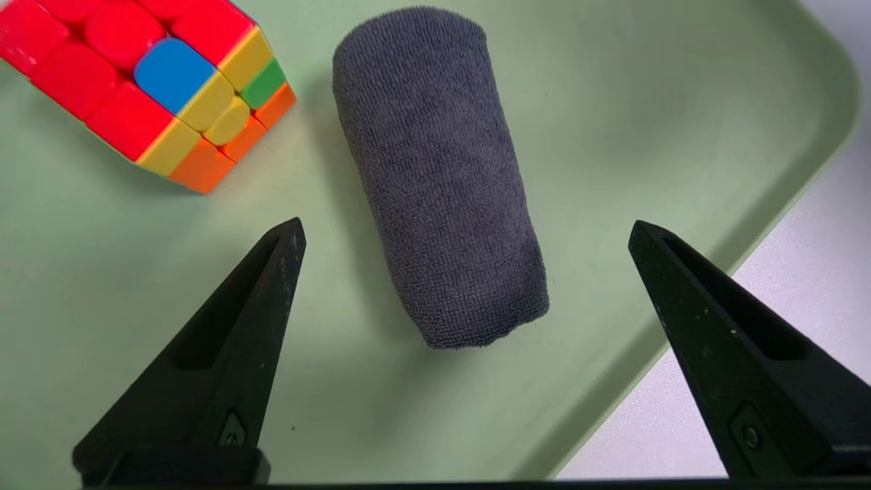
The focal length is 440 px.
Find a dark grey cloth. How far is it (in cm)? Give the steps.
Pixel: (422, 116)
Endpoints: (367, 196), (515, 159)
Size in pixels = √((515 − 367)² + (196 − 159)²) = 153 px
Actual size ≈ 5.4 cm
Distance from the camera = focal length × actual size / size in pixels = 440 × 5.4 / 153 = 15.5 cm
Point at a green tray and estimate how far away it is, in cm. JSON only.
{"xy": [682, 99], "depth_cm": 20.3}
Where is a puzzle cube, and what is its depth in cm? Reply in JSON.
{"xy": [158, 69], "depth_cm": 12.6}
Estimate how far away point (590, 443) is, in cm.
18.7
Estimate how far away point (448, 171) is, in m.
0.143
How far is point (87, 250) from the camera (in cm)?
17.3
